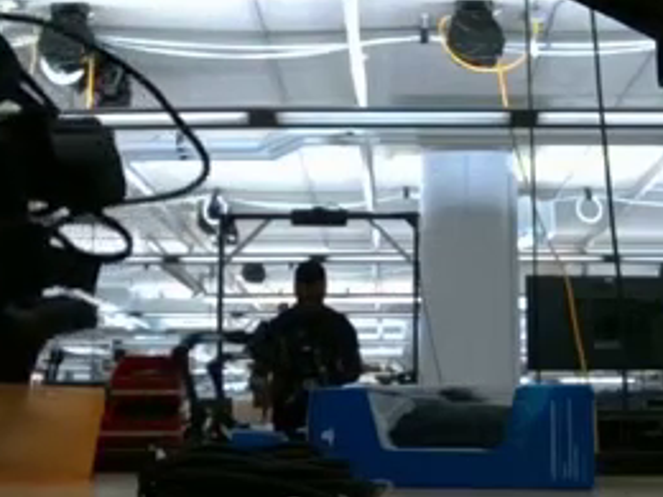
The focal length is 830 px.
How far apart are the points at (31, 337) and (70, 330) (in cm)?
2.8
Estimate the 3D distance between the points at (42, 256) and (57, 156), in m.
0.075
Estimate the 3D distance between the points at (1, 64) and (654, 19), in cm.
44.4
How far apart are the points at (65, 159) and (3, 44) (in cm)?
8.7
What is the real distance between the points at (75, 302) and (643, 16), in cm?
41.0
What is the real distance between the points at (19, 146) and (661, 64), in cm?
43.6
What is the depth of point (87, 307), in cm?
58.5
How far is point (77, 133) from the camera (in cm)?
64.8
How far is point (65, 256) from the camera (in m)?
0.640
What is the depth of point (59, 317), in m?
0.570
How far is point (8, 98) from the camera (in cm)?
58.3
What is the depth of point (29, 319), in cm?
55.3
